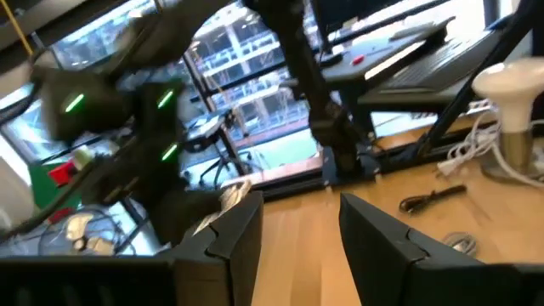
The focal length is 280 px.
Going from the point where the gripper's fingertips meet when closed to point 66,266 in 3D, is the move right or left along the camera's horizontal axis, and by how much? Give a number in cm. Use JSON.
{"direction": "left", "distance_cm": 3.7}

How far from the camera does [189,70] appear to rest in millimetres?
3337

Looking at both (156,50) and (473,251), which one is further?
(473,251)

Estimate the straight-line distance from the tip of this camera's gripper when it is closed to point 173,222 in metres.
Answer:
0.238

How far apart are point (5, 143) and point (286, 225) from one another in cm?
499.0

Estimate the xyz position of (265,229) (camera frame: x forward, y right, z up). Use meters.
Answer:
(0.575, -0.019, -0.153)

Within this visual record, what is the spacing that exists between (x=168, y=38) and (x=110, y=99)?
9.0 centimetres

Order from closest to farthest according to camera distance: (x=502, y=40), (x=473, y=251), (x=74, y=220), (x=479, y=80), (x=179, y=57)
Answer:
(x=179, y=57) < (x=473, y=251) < (x=479, y=80) < (x=502, y=40) < (x=74, y=220)

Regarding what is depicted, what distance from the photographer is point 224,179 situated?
2.964 metres

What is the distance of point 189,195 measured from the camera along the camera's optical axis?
269 millimetres

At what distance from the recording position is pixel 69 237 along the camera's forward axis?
85.16 inches

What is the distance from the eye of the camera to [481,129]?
0.502 metres

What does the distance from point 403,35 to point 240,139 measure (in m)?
2.327

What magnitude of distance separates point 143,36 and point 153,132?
0.098m

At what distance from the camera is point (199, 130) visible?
2042mm

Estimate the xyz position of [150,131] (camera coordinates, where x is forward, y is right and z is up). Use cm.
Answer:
(29.4, -13.3, 2.6)

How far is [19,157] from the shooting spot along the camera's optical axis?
3903 millimetres

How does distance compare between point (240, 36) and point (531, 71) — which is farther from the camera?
point (240, 36)

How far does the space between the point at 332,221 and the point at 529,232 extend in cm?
27.6

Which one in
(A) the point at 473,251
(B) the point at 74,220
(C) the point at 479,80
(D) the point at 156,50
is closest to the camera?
(D) the point at 156,50

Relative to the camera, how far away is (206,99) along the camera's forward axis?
11.264 ft

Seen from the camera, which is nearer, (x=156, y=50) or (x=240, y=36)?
(x=156, y=50)

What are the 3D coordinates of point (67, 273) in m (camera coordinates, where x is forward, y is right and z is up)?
(0.035, -0.027, -0.015)

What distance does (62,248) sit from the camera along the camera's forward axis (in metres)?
2.137

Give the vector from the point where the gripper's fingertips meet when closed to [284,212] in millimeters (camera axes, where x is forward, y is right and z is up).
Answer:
(494, 11, -104)

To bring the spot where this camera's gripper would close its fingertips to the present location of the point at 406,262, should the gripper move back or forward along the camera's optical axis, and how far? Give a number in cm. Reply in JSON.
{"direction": "back", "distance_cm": 5.0}

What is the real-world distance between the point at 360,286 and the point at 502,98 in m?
0.443
